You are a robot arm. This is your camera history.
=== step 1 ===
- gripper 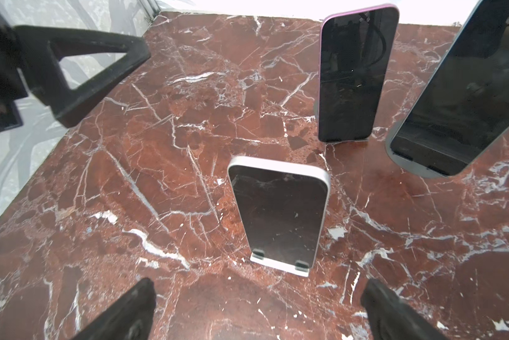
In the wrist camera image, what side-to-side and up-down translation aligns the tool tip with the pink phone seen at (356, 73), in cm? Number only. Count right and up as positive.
(11.4, 7.0)
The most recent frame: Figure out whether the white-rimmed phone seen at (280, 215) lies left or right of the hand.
right
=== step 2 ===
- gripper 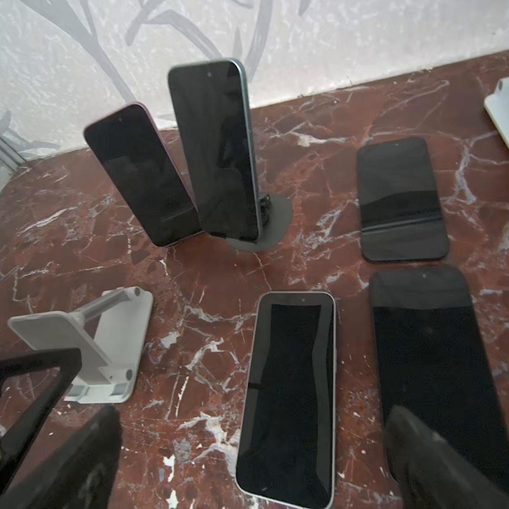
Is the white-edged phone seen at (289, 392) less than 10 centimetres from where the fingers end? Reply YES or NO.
NO
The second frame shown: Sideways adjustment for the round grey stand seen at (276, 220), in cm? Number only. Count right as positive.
3.5
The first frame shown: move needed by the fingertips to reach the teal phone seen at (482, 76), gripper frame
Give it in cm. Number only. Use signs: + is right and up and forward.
(18.7, 7.3, 12.1)
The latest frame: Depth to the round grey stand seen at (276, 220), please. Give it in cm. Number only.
33.3
